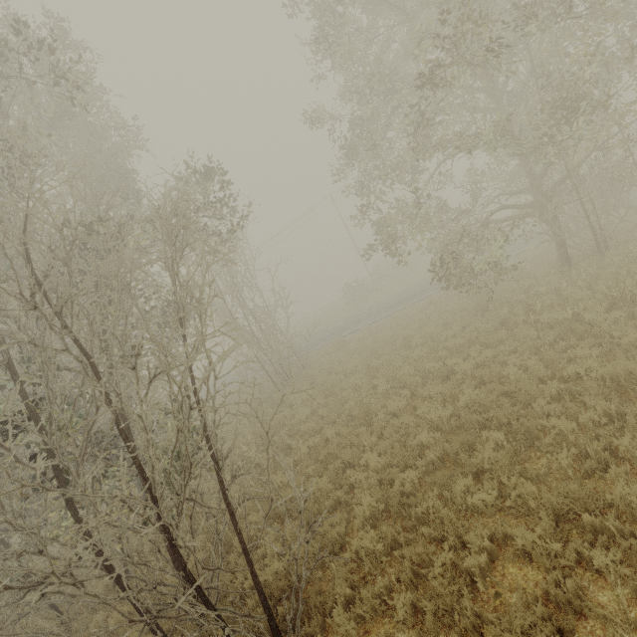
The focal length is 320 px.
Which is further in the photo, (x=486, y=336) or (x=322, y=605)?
(x=486, y=336)

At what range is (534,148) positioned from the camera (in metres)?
9.45

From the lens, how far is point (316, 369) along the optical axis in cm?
1802

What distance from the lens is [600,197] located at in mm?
14672

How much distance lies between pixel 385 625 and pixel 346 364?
38.3 feet

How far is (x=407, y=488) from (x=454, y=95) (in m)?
12.3

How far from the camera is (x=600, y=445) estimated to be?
521 centimetres

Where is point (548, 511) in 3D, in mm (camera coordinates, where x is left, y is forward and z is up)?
(-3343, 4621, -2794)

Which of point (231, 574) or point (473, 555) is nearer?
point (473, 555)

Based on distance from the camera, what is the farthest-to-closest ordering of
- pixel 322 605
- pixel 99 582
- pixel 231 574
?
pixel 99 582
pixel 231 574
pixel 322 605

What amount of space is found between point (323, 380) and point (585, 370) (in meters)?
9.65

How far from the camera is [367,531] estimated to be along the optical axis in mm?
5980

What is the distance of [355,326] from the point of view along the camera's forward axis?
76.0 ft

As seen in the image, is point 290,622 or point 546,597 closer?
point 546,597

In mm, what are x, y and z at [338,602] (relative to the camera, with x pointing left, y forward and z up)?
(-321, 5008, -4468)

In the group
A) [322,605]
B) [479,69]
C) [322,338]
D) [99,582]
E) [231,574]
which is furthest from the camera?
[322,338]

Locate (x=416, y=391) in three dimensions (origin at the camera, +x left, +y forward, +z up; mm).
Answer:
(-3095, 10055, -2309)

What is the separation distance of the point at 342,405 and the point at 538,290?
8551 mm

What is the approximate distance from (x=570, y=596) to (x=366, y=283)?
102 ft

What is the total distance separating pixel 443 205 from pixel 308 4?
8753 mm

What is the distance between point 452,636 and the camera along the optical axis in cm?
384

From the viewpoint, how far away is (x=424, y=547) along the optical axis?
508cm

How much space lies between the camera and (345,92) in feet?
47.0
